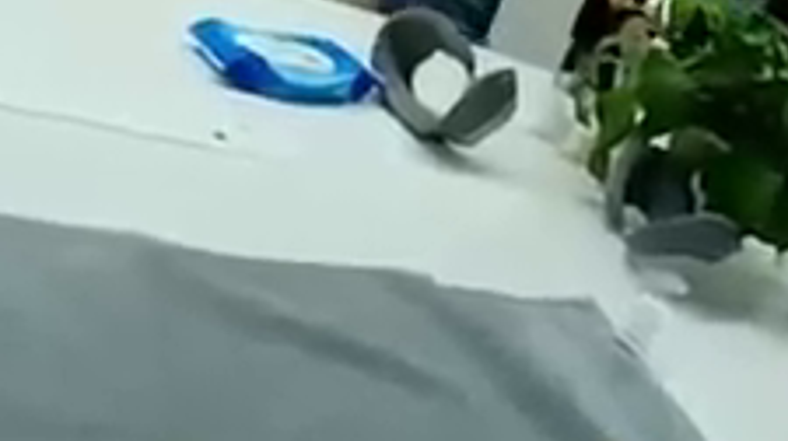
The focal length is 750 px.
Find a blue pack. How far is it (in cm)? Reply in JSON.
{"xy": [274, 64], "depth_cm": 69.6}
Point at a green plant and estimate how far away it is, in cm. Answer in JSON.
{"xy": [765, 113], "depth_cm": 66.0}
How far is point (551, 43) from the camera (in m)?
3.080
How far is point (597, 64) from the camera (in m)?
0.821
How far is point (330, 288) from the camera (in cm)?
43.6
